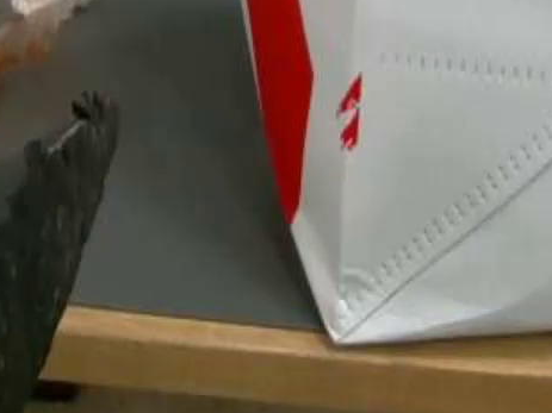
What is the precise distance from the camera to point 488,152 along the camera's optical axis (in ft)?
0.756

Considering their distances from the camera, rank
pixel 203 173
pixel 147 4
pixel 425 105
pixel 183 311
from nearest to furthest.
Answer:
pixel 425 105
pixel 183 311
pixel 203 173
pixel 147 4

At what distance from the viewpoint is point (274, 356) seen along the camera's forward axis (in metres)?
0.255

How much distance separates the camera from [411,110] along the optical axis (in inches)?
8.75

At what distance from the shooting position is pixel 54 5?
0.479m

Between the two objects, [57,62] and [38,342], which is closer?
[38,342]

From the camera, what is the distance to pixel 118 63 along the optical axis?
457 mm

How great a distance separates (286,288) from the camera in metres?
0.283

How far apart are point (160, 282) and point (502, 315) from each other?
0.527ft

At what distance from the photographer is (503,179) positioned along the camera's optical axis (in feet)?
0.774

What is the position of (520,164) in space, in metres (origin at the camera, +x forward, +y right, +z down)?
(0.233, 0.101, -0.013)

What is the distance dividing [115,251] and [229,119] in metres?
0.133

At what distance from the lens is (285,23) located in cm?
23.9

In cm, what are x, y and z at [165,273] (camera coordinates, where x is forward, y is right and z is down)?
(28.9, -5.3, 2.3)

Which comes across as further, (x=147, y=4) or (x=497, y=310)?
(x=147, y=4)

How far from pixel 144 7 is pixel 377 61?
37.8 cm

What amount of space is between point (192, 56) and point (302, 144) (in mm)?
252

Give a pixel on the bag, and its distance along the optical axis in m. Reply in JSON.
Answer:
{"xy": [502, 13], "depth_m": 0.209}
